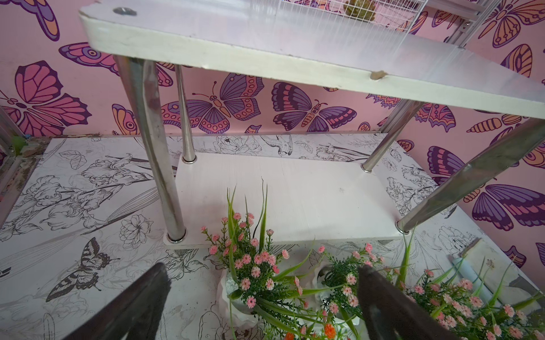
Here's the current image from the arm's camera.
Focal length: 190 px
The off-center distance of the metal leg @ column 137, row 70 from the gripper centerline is 3.2 in to the left.
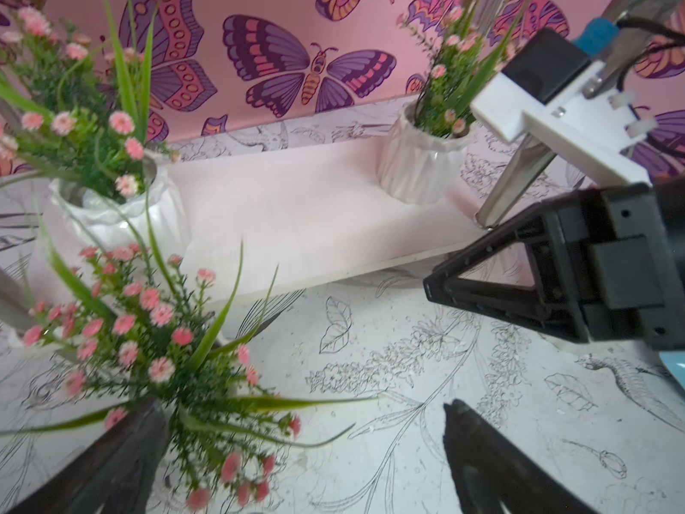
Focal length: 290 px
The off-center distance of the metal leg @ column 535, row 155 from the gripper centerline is 8.6 in to the right.
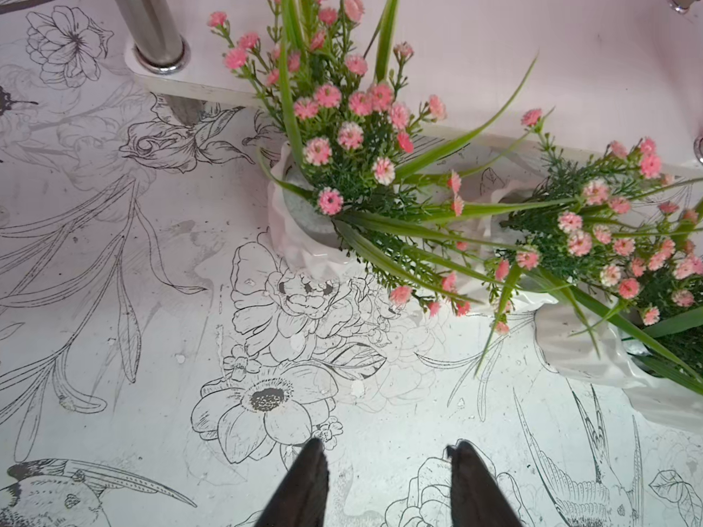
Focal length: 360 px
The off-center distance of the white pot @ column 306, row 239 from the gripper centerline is 1.9 in to the left.
